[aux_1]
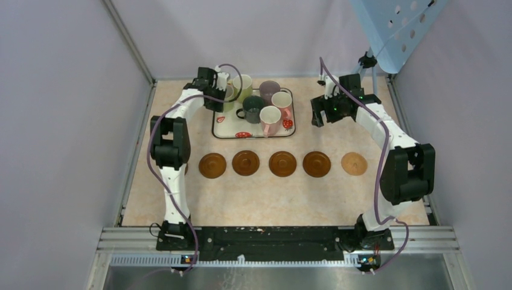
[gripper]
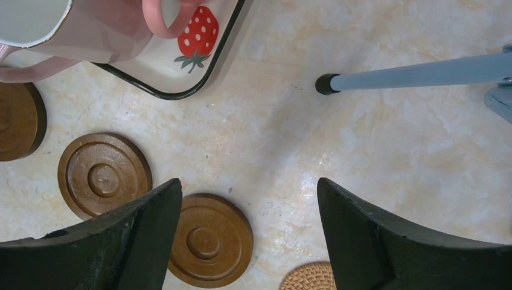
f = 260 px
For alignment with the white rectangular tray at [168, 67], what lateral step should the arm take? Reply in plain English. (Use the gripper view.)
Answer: 8.6 cm left, approximately.
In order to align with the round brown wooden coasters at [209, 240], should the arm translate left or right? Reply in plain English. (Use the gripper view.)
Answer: Pretty sure it's left.
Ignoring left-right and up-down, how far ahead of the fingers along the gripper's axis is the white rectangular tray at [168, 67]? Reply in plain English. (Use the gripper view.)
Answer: It's 15.6 cm.
